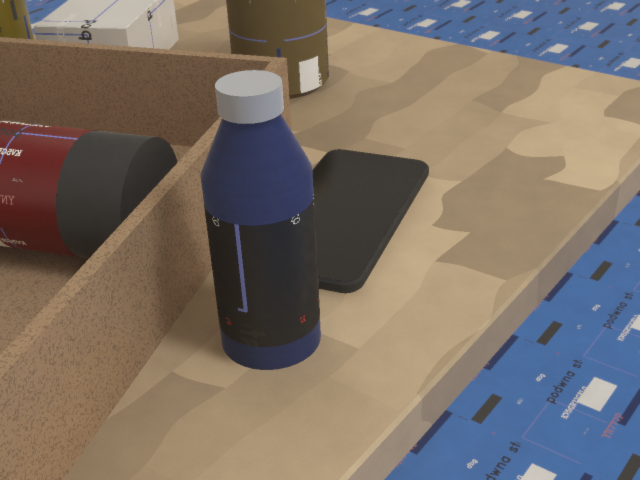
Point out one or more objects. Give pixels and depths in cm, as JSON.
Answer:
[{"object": "phone", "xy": [359, 212], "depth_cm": 57.0}]

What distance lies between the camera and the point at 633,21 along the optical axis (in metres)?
2.656

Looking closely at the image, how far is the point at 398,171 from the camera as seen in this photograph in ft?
2.015

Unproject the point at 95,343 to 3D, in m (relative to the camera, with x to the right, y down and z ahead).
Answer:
(-0.103, 0.048, 0.413)

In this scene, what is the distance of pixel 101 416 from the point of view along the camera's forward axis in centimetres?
42.7

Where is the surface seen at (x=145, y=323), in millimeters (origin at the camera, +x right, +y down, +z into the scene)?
(-89, 43, 460)

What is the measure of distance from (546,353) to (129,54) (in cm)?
95.6

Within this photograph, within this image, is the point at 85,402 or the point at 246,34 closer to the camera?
the point at 85,402

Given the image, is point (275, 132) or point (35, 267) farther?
point (35, 267)

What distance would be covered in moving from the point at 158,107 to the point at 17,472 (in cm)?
35.3

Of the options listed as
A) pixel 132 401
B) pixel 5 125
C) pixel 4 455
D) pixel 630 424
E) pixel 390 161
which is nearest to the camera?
pixel 4 455

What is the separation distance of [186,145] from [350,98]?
0.150 m

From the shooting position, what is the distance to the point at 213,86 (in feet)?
2.095

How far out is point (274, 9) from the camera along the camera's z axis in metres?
0.699

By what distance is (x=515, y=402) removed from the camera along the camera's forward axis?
1315 mm

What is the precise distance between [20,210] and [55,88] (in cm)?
20.0

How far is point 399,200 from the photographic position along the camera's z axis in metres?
0.581

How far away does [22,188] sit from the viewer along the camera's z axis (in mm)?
506
